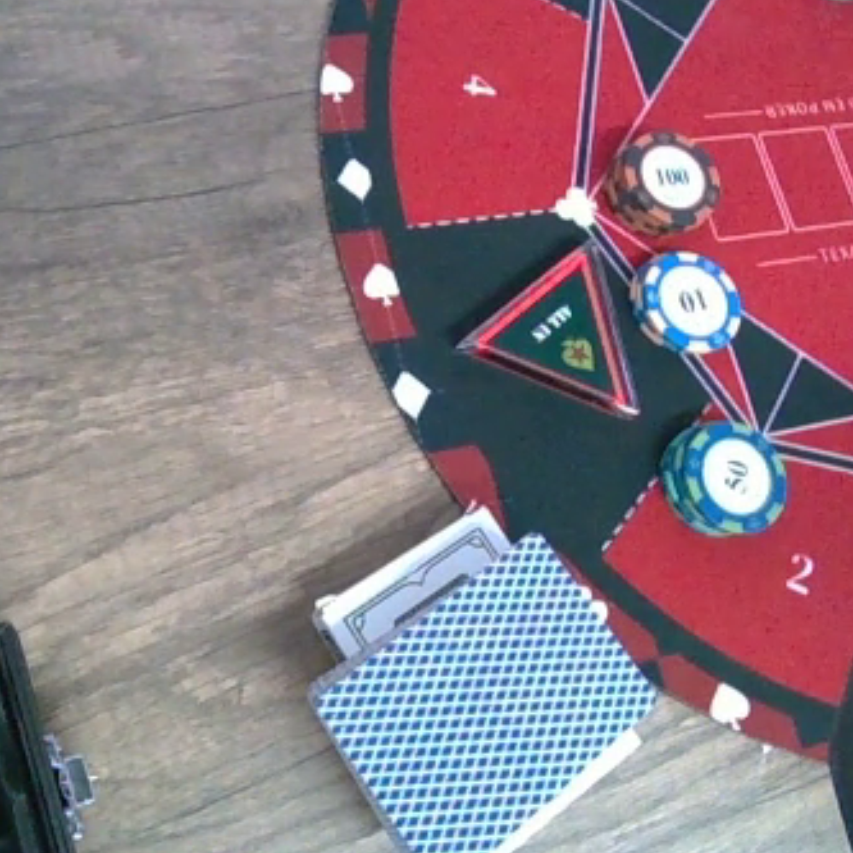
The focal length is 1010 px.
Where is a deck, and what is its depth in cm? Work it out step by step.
Pixel: (485, 708)
Edge pixels: (369, 800), (610, 635)
Span in the image = sqrt((610 - 369)**2 + (800 - 635)**2) = 292 px
Physical span ~ 8.6 cm
Distance from the camera = focal length * physical span / span in the image = 1010 * 8.6 / 292 = 29.7 cm
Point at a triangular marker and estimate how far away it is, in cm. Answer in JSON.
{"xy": [562, 336], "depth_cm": 36.7}
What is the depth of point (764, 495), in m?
0.354
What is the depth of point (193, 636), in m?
0.312
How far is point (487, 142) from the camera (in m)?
0.392
